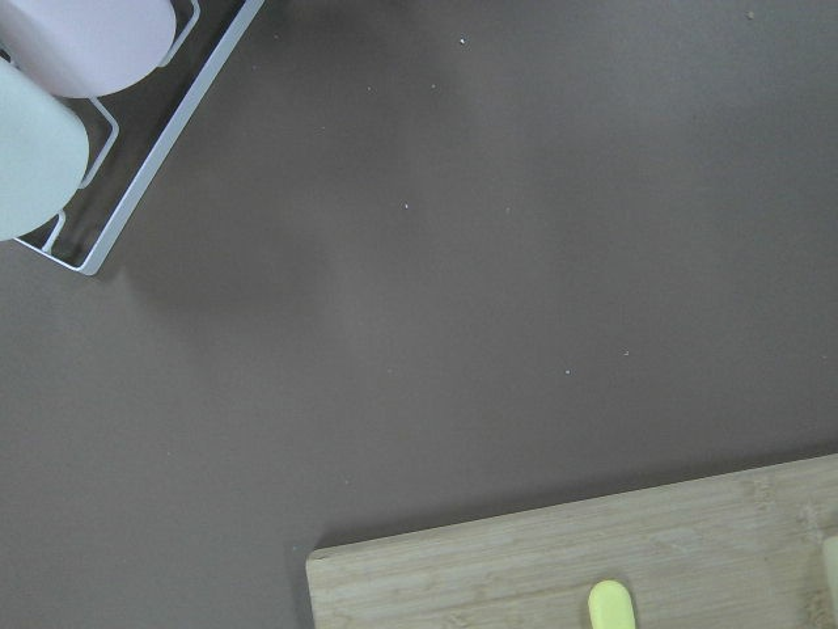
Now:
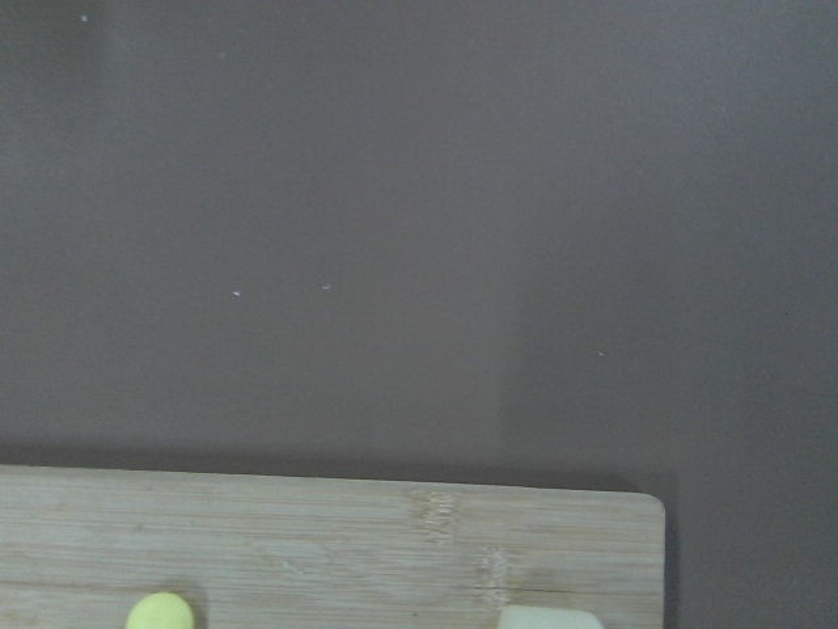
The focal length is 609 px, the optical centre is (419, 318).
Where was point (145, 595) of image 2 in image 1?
[592, 586]
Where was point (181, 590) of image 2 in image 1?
[612, 577]
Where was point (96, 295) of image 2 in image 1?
[478, 395]
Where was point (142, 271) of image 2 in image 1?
[503, 371]
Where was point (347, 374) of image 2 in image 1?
[660, 409]
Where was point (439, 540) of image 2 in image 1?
[767, 506]
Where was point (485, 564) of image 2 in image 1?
[801, 515]
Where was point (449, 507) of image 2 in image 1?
[767, 483]
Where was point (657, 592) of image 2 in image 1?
out of view
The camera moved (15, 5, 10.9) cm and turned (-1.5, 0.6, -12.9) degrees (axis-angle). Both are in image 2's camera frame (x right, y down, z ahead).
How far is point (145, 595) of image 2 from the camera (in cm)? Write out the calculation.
Match in image 1: (592, 586)
Lens distortion: small
Without the rotation = (592, 586) rotated by (1.5, -0.6, 12.9) degrees = (522, 597)
Shift in x = 522 - 145 = 377 px
Pixels from centre = 522 - 419 = 103 px
Depth = (focal length * move right - pixels from centre * move ahead) / shift = (609 * 15 - 103 * 10.9) / 377 = (9135 - 1122.7) / 377 = 8012.3 / 377 = 21.3 cm
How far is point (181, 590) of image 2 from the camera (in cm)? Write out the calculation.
Match in image 1: (612, 577)
Lens distortion: small
Without the rotation = (612, 577) rotated by (1.5, -0.6, 12.9) degrees = (543, 593)
Shift in x = 543 - 181 = 362 px
Pixels from centre = 543 - 419 = 124 px
Depth = (focal length * move right - pixels from centre * move ahead) / shift = (609 * 15 - 124 * 10.9) / 362 = (9135 - 1351.6) / 362 = 7783.4 / 362 = 21.5 cm
